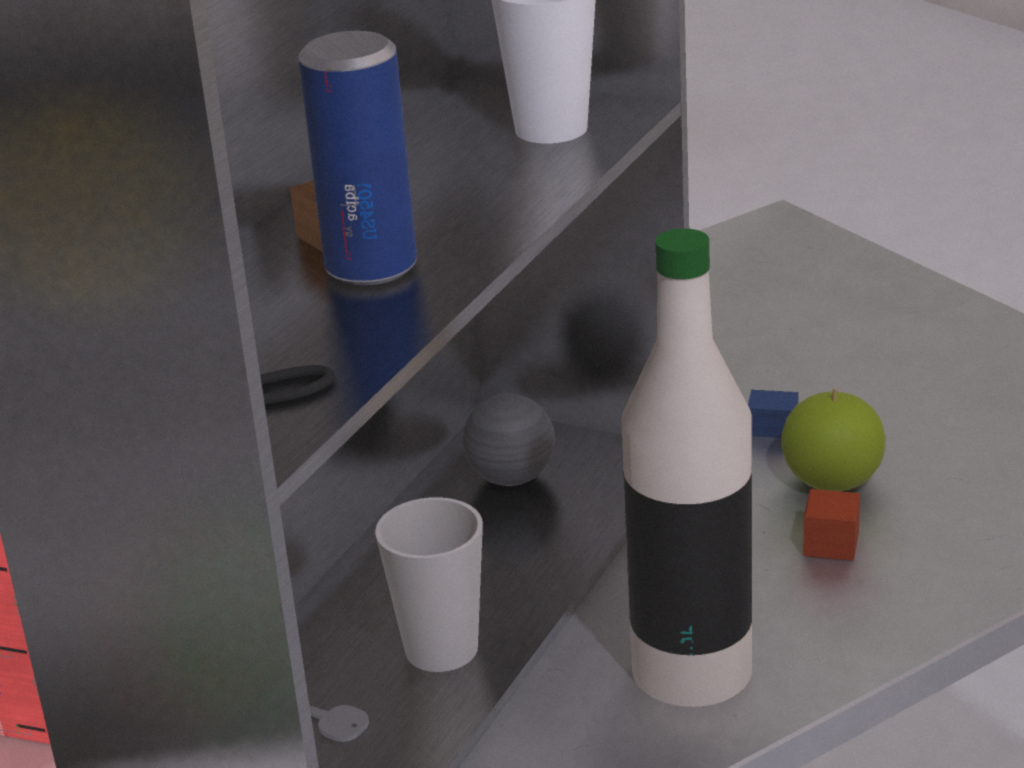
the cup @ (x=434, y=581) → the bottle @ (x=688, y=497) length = 0.17 meters
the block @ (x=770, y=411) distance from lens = 1.44 meters
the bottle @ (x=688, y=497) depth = 1.11 meters
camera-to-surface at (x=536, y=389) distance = 1.47 meters
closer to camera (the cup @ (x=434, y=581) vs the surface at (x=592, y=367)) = the cup @ (x=434, y=581)
